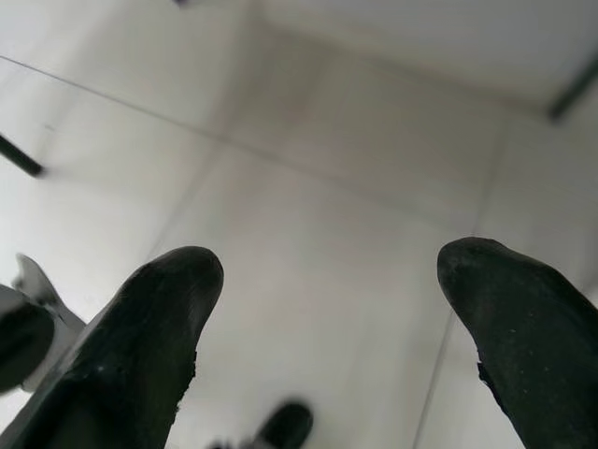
What's the as-the-crow-flies distance from point x=183, y=154 to point x=147, y=276 (cm)? Roughly is fine.
82 centimetres
What depth would a depth sensor at the camera report for point x=549, y=139 (cm)? Roughly is fine.
88 centimetres
Point x=248, y=53 is how far from the camera (cm)? Roughly is fine.
97 centimetres
Depth to point x=518, y=130, please. I need it in cm. Roughly is fine.
89 centimetres
